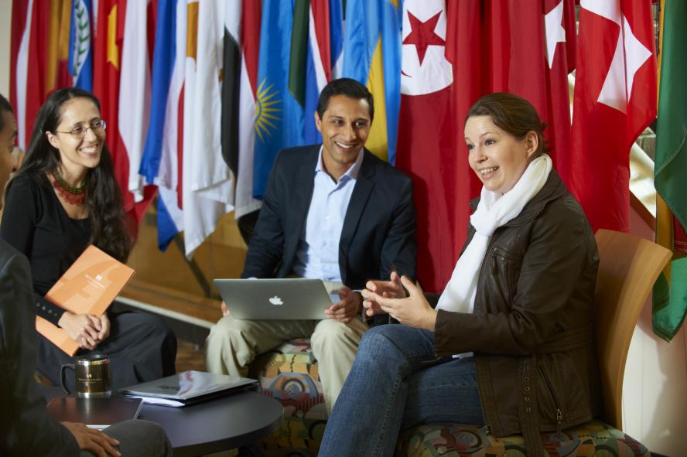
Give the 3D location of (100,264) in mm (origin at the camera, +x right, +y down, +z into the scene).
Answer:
(-816, 119, 2658)

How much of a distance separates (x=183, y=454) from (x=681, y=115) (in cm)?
164

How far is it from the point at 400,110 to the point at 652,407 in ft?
4.58

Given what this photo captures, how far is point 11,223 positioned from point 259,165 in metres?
1.14

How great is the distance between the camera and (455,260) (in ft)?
9.72

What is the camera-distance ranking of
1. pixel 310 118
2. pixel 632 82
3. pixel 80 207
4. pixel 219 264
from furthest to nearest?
pixel 219 264 > pixel 310 118 > pixel 80 207 > pixel 632 82

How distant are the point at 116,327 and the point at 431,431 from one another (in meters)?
1.35

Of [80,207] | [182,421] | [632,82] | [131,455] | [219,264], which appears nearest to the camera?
[131,455]

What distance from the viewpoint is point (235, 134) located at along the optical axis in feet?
12.0

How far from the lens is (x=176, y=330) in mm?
5086

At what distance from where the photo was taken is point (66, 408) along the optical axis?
1993 millimetres

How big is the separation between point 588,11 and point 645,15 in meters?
0.17

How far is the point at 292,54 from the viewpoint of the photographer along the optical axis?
3457 mm

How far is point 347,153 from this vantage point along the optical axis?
302 cm

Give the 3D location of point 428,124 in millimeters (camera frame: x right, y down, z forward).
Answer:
(319, -391, 2988)

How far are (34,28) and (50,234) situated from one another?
2732 mm

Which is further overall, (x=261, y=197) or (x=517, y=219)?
(x=261, y=197)

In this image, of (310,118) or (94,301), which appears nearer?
(94,301)

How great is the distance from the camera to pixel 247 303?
107 inches

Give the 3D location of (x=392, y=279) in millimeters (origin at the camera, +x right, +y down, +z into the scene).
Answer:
(140, 145, 2252)

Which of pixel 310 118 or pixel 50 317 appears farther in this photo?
pixel 310 118

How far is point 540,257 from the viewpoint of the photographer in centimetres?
189

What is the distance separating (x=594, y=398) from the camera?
1990 mm
